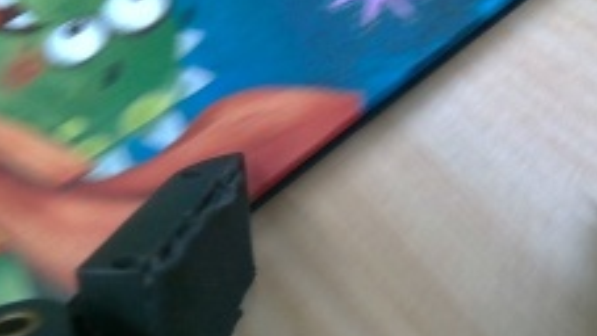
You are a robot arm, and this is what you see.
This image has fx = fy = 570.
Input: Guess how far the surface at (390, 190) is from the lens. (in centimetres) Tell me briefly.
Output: Around 10.9 cm.
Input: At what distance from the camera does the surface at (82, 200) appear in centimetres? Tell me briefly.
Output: Roughly 10.2 cm.
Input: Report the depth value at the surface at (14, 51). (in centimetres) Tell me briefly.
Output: It's 11.9 cm away.
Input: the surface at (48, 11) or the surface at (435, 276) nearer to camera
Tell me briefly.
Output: Going with the surface at (435, 276).
